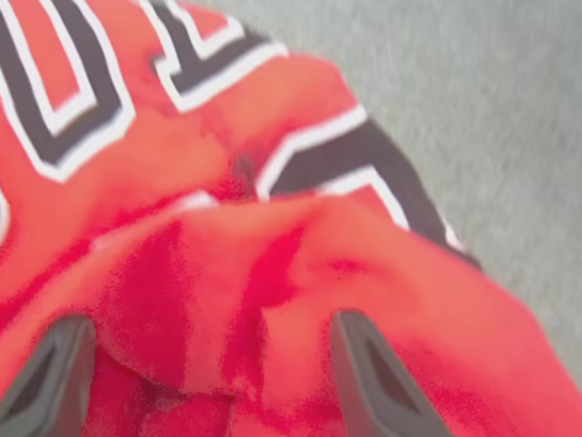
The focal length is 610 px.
Relative to the camera, the spot at pixel (77, 138) sits at a depth of 147 millimetres.
The spot at pixel (125, 200) sits 142 millimetres from the camera.
Going straight from the spot at pixel (125, 200) to the spot at pixel (131, 15) covers 56 millimetres.
The spot at pixel (22, 225) and the spot at pixel (131, 15) differ in depth, and the closer of them is the spot at pixel (22, 225).
As far as I can tell, the spot at pixel (5, 225) is 135 millimetres from the camera.
